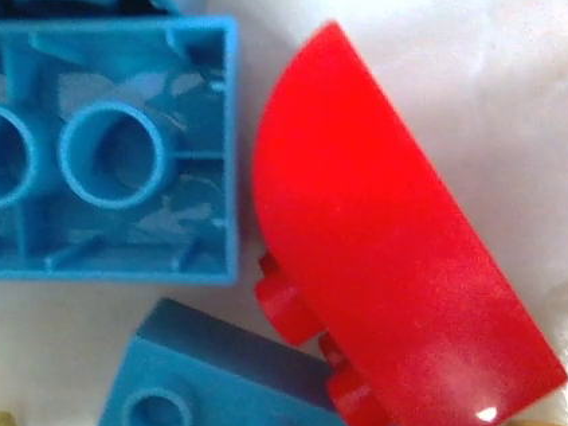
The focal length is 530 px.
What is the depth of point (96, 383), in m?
0.10
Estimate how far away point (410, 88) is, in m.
0.08
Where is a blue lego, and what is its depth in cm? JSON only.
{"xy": [47, 148], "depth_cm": 6.8}
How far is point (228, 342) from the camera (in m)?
0.09
